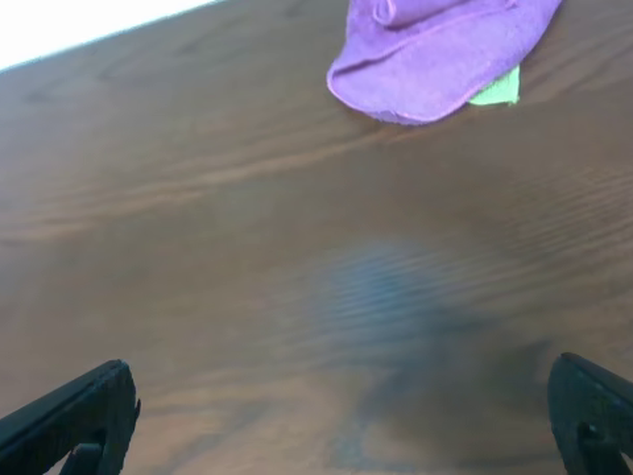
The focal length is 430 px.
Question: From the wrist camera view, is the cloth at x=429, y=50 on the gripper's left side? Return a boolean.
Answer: false

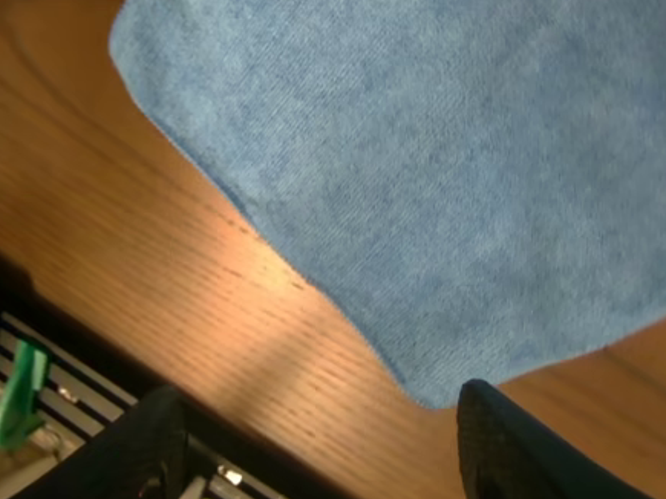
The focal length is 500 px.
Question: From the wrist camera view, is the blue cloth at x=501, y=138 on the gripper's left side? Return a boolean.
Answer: false

